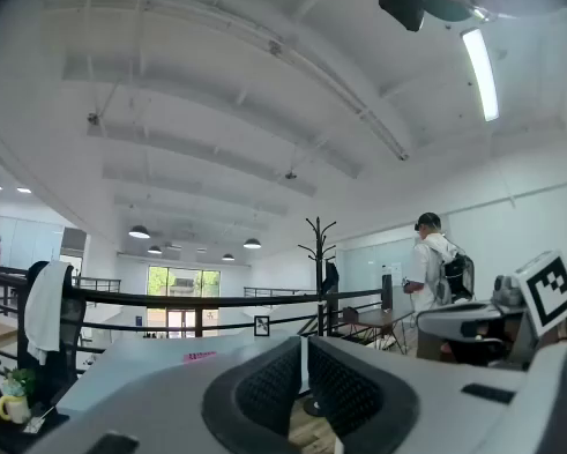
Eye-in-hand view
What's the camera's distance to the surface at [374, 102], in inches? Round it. 80 inches.
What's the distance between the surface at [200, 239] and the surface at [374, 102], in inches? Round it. 275 inches.
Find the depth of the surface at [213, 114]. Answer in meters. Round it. 2.65 meters.
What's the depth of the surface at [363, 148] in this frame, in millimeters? 3102 millimeters.
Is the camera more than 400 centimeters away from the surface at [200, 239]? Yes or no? Yes.
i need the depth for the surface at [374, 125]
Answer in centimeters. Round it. 224 centimeters.
